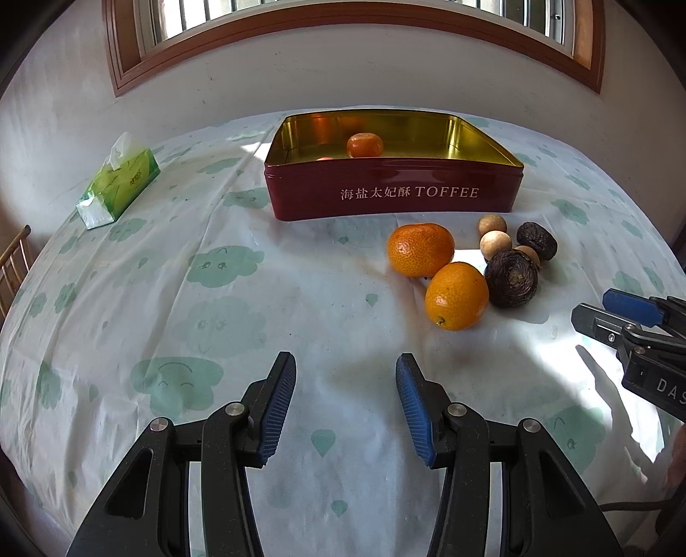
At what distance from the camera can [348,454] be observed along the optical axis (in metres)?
0.10

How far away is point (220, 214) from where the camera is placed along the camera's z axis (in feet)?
0.75

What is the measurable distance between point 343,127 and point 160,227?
26.1 cm

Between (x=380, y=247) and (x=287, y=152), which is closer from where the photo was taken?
(x=380, y=247)

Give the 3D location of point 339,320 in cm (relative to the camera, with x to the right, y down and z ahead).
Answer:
(-0.3, 1.8, 15.2)

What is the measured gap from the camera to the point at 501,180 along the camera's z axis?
0.19 metres

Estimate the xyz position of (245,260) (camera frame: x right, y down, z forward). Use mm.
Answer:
(-74, -22, 187)

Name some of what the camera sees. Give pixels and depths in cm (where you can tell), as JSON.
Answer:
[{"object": "green tissue pack", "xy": [117, 186]}, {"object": "tangerine", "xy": [365, 144], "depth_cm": 25.8}, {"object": "red TOFFEE tin", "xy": [395, 201], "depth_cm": 20.5}, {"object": "cloud-print tablecloth", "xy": [214, 300], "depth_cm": 16.5}]

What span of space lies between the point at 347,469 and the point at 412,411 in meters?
0.04

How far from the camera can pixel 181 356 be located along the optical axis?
13.8 centimetres

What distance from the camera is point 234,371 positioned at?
13.3cm

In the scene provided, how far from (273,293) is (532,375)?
0.560 ft

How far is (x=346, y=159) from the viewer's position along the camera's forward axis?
175mm

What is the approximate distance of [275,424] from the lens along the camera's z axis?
0.266 ft

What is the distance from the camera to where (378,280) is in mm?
169

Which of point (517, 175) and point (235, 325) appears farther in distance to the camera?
point (517, 175)

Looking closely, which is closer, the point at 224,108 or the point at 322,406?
the point at 322,406

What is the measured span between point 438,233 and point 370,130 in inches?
9.78
